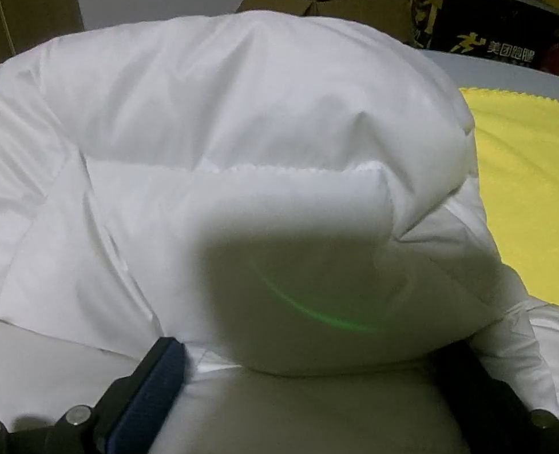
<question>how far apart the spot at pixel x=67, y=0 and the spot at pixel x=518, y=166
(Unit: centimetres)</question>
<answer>160 cm</answer>
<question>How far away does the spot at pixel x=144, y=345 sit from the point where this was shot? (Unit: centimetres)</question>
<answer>11 cm</answer>
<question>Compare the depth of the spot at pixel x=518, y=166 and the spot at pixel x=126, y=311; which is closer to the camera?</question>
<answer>the spot at pixel x=126, y=311</answer>
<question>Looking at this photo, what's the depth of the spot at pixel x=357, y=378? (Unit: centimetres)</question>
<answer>9 cm</answer>
